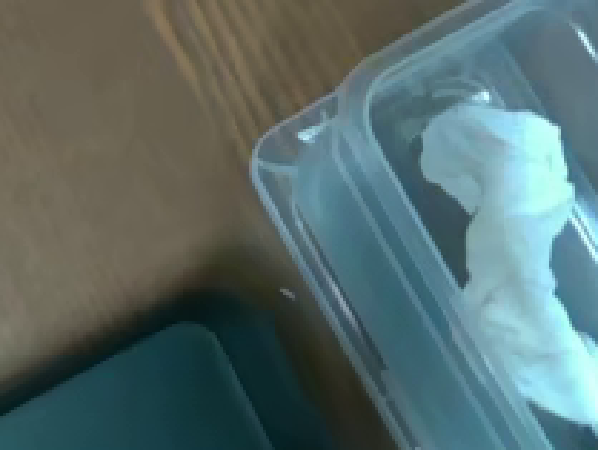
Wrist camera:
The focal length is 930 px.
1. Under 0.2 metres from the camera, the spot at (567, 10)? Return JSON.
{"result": false}
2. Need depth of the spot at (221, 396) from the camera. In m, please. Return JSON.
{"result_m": 0.374}
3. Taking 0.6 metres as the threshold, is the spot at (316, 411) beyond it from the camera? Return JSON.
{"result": false}
